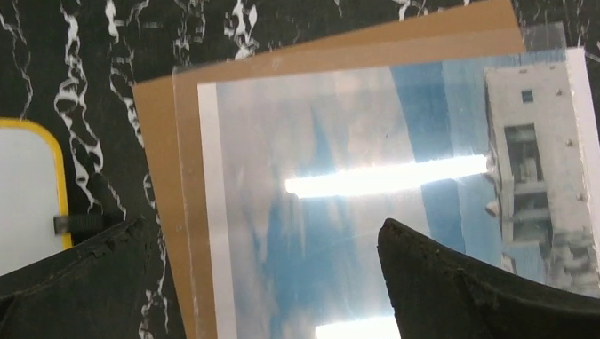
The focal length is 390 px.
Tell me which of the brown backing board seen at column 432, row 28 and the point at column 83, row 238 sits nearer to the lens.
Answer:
point at column 83, row 238
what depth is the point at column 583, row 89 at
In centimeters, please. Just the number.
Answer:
30.9
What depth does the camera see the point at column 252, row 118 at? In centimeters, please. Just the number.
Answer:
29.5
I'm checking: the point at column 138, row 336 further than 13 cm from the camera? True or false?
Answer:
true
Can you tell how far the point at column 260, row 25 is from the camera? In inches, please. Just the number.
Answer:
12.0
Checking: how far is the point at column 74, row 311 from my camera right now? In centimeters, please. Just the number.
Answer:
8.7
